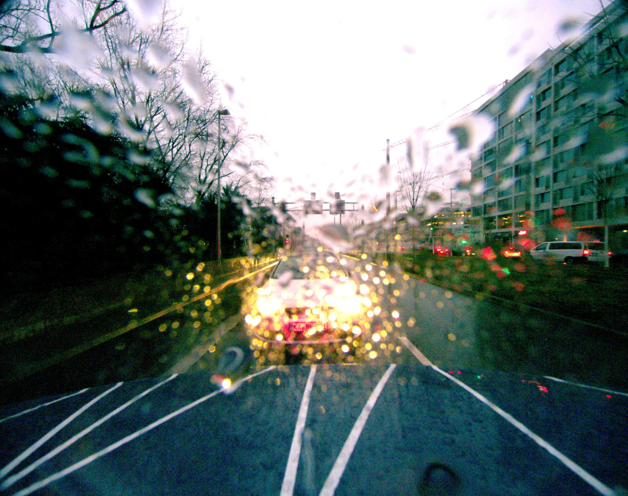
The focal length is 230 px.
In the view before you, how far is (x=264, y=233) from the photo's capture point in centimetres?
3560

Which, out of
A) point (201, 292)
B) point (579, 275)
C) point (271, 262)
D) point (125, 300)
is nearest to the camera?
point (125, 300)

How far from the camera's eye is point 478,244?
65285 millimetres

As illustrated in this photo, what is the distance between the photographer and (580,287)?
24.9 ft

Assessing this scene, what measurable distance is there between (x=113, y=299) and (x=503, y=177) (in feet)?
214

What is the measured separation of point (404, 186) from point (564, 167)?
131ft

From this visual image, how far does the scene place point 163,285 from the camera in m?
7.01

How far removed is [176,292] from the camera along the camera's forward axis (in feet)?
25.2

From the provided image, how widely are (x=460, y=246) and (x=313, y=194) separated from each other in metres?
54.9

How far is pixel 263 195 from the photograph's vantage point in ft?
103

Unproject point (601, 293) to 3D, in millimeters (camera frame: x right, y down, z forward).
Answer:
(8266, 1313, 6634)

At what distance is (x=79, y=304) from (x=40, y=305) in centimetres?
65

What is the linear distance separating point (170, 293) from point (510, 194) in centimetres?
6102

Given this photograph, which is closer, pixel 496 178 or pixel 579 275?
pixel 579 275

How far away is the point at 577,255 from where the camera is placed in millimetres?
16753

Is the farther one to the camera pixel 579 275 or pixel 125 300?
pixel 579 275

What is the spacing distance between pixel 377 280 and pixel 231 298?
632 centimetres

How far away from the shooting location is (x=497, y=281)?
9151 millimetres

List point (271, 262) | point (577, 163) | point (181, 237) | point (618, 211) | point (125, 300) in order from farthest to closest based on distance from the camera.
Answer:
point (577, 163) > point (618, 211) > point (271, 262) > point (181, 237) > point (125, 300)

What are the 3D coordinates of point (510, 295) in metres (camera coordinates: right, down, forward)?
(5.48, 1.32, 6.45)

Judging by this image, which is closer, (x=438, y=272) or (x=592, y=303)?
(x=592, y=303)

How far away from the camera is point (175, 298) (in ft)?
24.1

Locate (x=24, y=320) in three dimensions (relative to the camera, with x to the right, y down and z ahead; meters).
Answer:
(-4.59, 1.14, 3.71)
